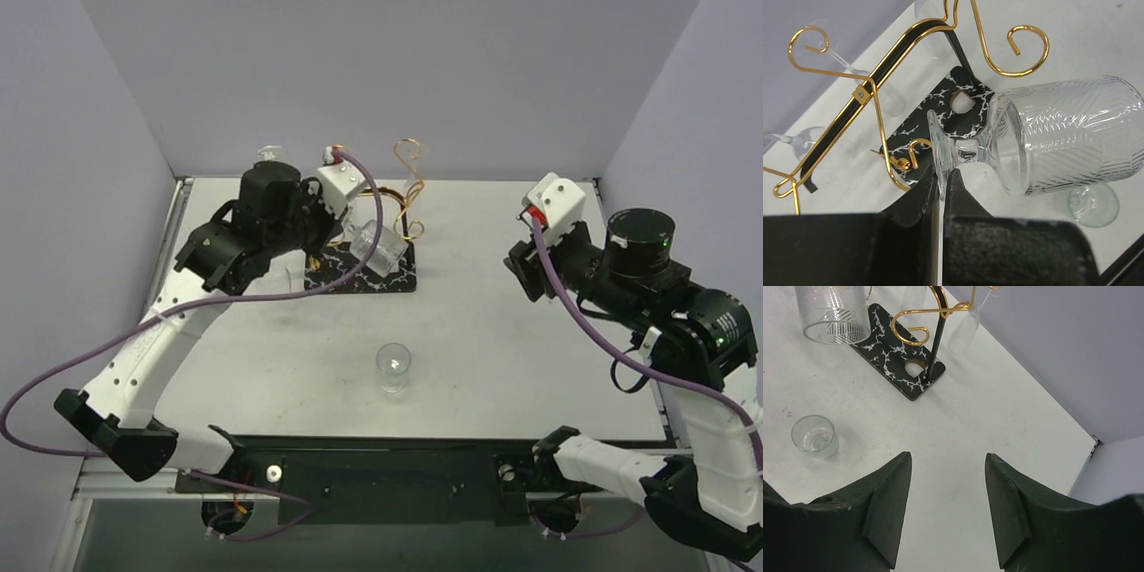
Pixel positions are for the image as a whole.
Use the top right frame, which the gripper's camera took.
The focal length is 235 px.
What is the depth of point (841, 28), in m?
0.520
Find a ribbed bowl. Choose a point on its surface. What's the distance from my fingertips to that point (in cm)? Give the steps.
Where the fingertips would meet: pixel (944, 172), depth ≈ 14.9 cm
Ribbed bowl: pixel (1066, 140), depth ≈ 11.8 cm
Forward = object depth - fingertip depth = 11.8 - 14.9 = -3.1 cm
Right of the fingertips ≈ 6.3 cm
Down from the fingertips ≈ -2.0 cm
Total distance = sqrt(forward^2 + right^2 + down^2) = sqrt((-3.1)^2 + 6.3^2 + (-2.0)^2) = 7.3 cm
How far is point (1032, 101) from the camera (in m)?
0.124
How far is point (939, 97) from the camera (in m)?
0.503
